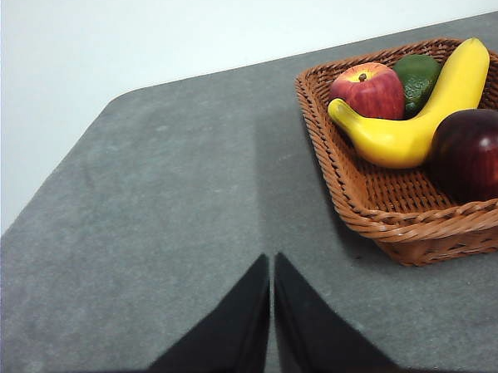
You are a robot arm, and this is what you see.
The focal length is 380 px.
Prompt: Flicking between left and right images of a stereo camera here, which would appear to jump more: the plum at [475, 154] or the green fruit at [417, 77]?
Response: the plum

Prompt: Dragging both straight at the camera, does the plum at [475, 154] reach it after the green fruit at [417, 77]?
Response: no

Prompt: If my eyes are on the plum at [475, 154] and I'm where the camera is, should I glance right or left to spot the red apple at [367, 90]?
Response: left

